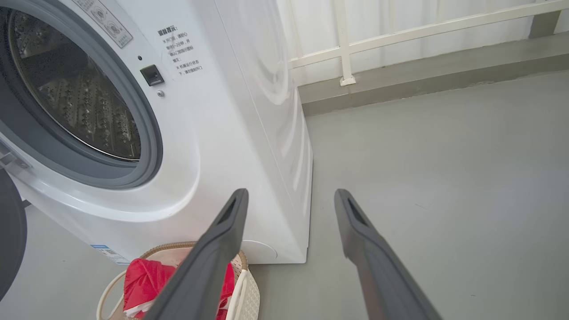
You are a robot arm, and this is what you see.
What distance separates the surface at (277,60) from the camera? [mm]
The surface at (277,60) sits 466 mm from the camera.
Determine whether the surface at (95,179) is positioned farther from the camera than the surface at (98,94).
No
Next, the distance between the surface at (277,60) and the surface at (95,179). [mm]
The vector from the surface at (277,60) to the surface at (95,179) has a length of 437 mm.
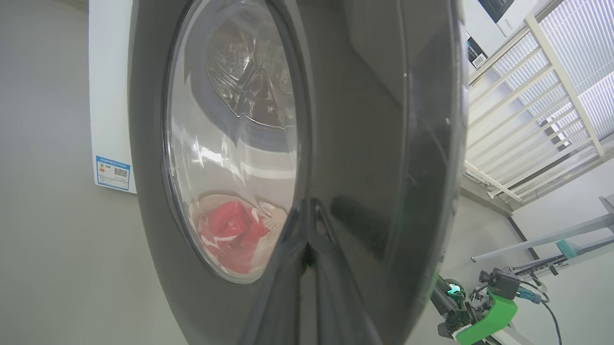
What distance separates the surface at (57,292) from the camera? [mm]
The surface at (57,292) sits 446 mm from the camera.
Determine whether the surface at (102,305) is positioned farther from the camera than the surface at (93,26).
Yes
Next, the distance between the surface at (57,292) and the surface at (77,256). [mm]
The vector from the surface at (57,292) to the surface at (77,256) has a length of 76 mm.
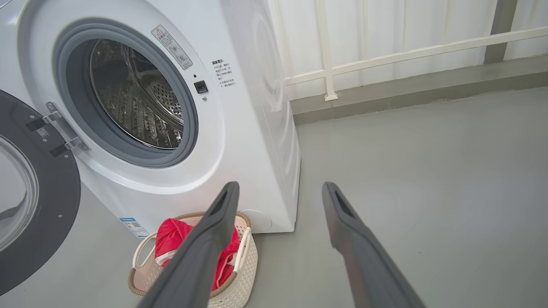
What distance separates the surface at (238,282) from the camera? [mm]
The surface at (238,282) sits 444 mm from the camera.
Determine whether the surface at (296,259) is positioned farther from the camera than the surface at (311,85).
No
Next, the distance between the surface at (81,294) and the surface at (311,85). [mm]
The vector from the surface at (81,294) to the surface at (311,85) has a length of 1382 mm.
